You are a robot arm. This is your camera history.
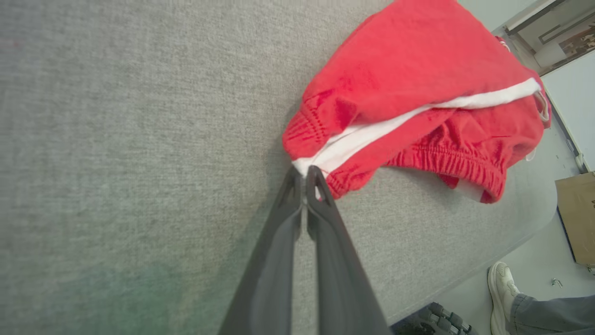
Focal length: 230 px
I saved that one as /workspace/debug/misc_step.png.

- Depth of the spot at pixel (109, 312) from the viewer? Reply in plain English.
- The z-distance from the camera to the spot at pixel (109, 312) is 7.3 centimeters.
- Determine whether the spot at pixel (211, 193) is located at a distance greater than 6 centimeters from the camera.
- yes
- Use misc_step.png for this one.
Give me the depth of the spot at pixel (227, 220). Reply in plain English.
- The distance from the camera to the spot at pixel (227, 220) is 9.8 centimeters.
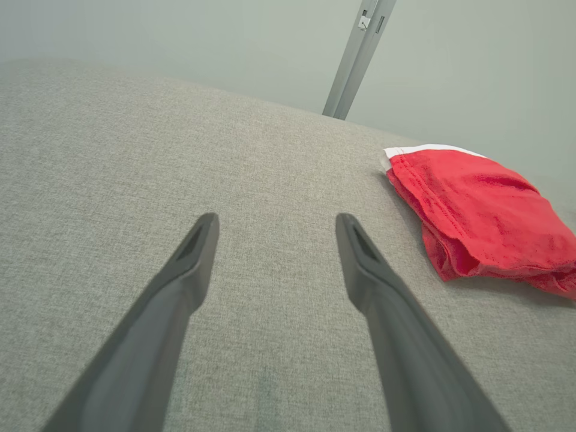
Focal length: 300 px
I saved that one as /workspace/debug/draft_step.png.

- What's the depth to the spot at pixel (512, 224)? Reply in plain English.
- In this image, the depth of the spot at pixel (512, 224) is roughly 23.2 centimeters.
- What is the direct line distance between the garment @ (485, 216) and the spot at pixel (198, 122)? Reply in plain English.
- The segment joining the garment @ (485, 216) and the spot at pixel (198, 122) has a length of 28.7 centimeters.
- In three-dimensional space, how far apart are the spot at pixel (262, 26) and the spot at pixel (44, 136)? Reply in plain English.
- The distance of the spot at pixel (262, 26) from the spot at pixel (44, 136) is about 55.2 centimeters.
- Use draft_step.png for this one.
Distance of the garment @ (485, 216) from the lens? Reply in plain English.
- The depth of the garment @ (485, 216) is 24.1 centimeters.
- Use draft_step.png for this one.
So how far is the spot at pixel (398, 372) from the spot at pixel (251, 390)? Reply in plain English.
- Taking depth into account, the spot at pixel (398, 372) and the spot at pixel (251, 390) are 11.6 centimeters apart.
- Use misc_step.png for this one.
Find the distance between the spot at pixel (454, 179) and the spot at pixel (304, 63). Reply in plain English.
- From the spot at pixel (454, 179) to the spot at pixel (304, 63) it is 14.6 centimeters.
